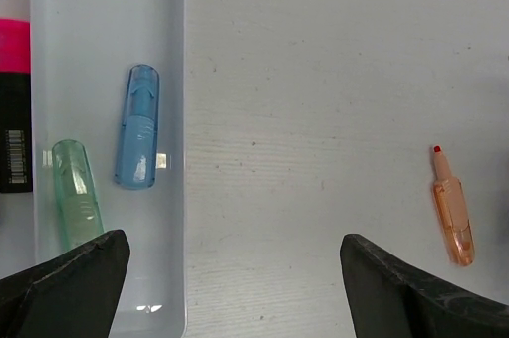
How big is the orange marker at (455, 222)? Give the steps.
True size ≈ 11.7 cm
Edge pixels: (436, 146), (466, 266)
Size in the image = √((466 - 436)² + (266 - 146)²) = 124 px
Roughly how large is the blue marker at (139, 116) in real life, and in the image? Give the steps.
True size ≈ 8.5 cm
Edge pixels: (133, 188), (145, 65)
Size in the image = √((145 - 133)² + (188 - 65)²) = 124 px
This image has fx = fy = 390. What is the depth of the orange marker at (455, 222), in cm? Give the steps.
Depth = focal length · true size / size in the image = 390 · 11.7 / 124 = 36.8 cm
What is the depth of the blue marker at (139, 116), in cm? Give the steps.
Depth = focal length · true size / size in the image = 390 · 8.5 / 124 = 26.7 cm
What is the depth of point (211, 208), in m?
0.30
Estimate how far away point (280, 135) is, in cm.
31.3
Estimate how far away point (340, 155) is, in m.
0.33
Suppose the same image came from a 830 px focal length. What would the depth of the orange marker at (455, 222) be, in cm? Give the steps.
Depth = focal length · true size / size in the image = 830 · 11.7 / 124 = 78.3 cm
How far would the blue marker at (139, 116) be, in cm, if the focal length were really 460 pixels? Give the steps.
Depth = focal length · true size / size in the image = 460 · 8.5 / 124 = 31.5 cm
